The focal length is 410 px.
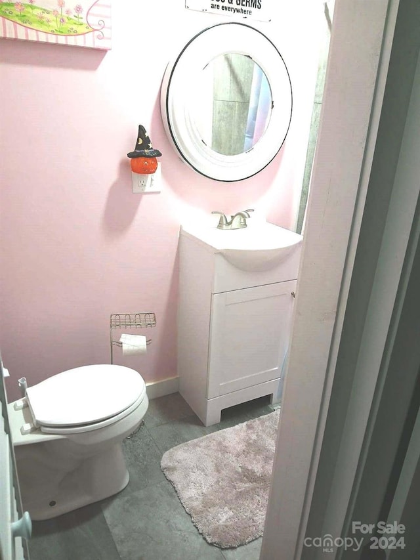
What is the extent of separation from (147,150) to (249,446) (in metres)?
1.44

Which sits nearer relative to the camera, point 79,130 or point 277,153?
point 79,130

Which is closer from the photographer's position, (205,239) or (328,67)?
(328,67)

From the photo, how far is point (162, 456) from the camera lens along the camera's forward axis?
1893 millimetres

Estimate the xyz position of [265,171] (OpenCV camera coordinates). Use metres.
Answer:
(0.30, -0.58, 2.17)

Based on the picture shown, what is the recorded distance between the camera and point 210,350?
76.6 inches

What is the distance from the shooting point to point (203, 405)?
6.84 feet

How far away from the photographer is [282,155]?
218 centimetres

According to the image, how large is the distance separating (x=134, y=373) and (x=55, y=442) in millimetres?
397

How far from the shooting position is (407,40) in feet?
1.52

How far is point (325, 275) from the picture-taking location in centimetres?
60

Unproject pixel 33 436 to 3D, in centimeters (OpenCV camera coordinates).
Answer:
(-62, 55, 143)

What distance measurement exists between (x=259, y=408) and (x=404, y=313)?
1857 millimetres

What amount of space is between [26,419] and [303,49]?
207 cm

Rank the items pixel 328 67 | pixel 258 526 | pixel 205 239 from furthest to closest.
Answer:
pixel 205 239 > pixel 258 526 > pixel 328 67

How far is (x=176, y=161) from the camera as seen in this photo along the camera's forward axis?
1.92 metres

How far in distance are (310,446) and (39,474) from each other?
4.29ft

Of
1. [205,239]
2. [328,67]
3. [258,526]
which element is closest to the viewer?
[328,67]

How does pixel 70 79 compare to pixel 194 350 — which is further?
pixel 194 350

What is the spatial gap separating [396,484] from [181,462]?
1441 mm

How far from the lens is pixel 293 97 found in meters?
2.06

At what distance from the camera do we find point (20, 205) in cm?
168

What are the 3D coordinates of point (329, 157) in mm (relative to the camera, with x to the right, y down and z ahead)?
(167, -171, 571)
